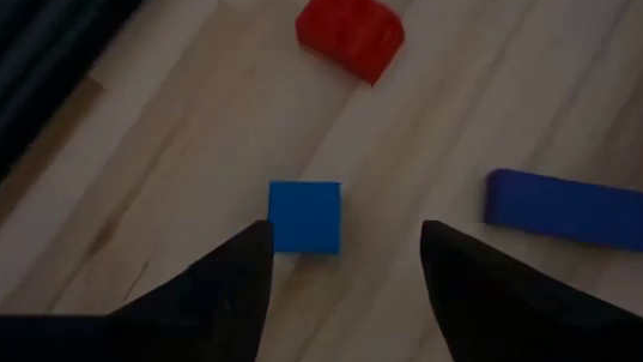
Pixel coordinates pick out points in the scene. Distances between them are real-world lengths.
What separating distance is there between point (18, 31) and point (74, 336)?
0.733 ft

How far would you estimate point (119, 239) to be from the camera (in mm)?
188

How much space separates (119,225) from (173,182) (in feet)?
0.110

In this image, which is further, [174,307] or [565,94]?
[565,94]

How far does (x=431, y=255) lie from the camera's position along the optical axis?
0.101 m

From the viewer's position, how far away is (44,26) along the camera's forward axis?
19.3 centimetres

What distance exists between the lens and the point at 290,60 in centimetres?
20.0

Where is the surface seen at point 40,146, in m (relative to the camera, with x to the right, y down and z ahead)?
(-0.148, -0.018, 0.200)

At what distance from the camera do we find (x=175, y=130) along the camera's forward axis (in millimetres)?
197

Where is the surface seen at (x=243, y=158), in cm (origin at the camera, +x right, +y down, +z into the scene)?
(-3.9, -1.1, 19.2)

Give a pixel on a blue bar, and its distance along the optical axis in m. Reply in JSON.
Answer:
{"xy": [581, 210], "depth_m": 0.163}

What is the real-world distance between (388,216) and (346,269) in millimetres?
31

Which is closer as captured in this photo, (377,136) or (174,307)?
(174,307)

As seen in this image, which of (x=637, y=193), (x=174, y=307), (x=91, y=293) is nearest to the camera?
(x=174, y=307)

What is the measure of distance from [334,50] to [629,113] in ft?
0.474

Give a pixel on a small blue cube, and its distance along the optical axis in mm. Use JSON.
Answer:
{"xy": [304, 216], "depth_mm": 155}

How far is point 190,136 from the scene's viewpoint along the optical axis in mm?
196

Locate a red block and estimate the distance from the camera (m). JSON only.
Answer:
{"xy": [350, 26], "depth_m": 0.181}

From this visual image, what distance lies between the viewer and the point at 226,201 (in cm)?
18.9

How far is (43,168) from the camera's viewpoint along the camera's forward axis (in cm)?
19.7
